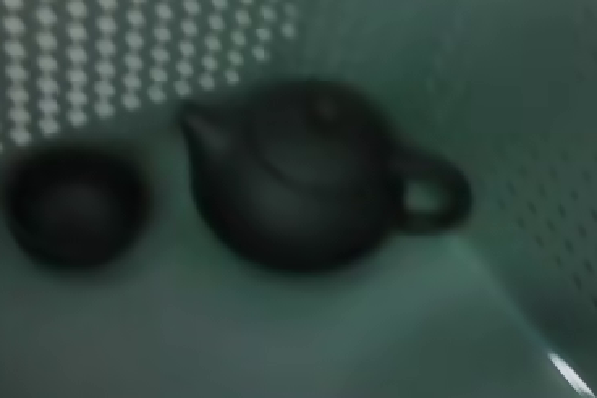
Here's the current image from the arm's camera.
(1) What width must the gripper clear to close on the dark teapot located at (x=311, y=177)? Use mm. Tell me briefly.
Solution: I'd put it at 82mm.
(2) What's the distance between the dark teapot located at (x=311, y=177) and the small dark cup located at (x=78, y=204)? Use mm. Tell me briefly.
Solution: Looks like 83mm.
